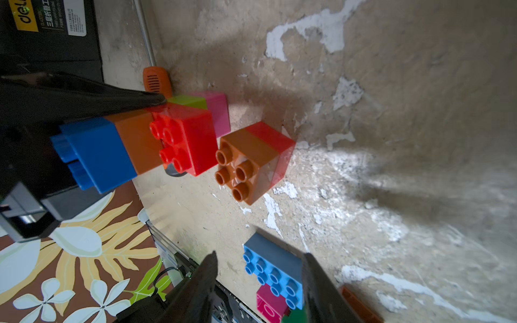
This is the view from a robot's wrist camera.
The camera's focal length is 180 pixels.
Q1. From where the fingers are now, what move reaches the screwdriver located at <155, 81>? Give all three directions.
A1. Left by 4.0 inches, up by 2.9 inches, forward by 5.1 inches.

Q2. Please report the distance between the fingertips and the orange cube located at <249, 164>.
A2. 1.9 inches.

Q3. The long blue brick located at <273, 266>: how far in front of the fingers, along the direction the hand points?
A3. 1.6 inches.

